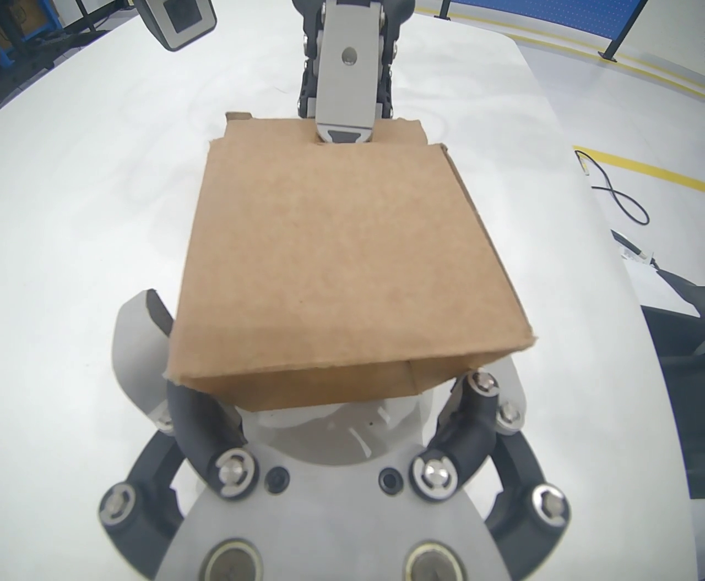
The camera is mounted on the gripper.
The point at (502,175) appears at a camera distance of 21.5 cm.
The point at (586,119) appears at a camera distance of 141.6 cm.
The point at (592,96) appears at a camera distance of 157.5 cm.
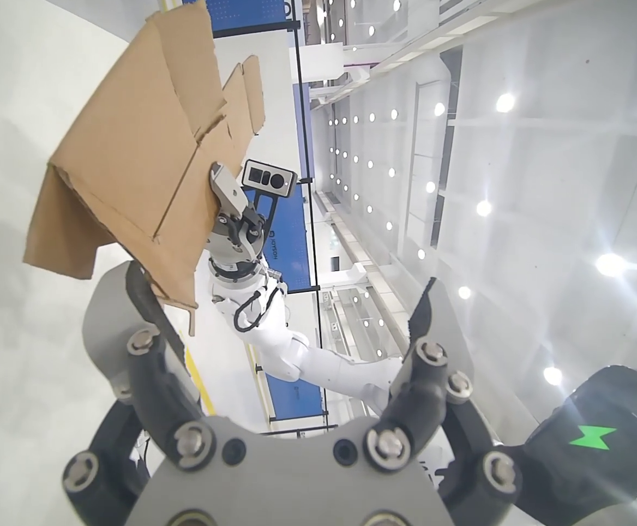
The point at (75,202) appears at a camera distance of 9.5 cm.
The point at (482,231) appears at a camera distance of 426.0 cm.
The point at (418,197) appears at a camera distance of 540.1 cm.
